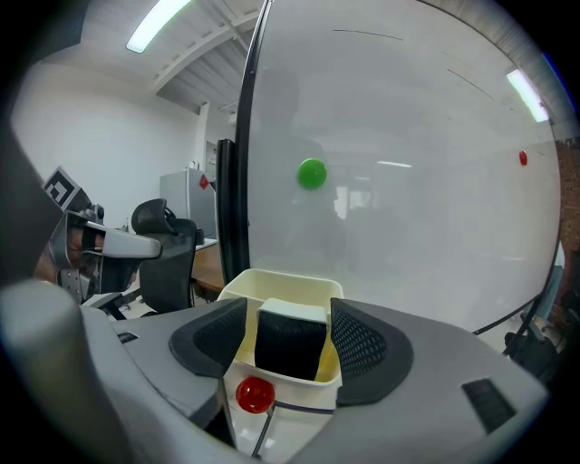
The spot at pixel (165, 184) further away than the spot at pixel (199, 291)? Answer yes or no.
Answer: yes
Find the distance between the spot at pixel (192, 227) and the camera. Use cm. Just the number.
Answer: 59
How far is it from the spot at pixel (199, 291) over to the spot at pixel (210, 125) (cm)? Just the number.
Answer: 310
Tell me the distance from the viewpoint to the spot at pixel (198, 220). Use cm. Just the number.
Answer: 179
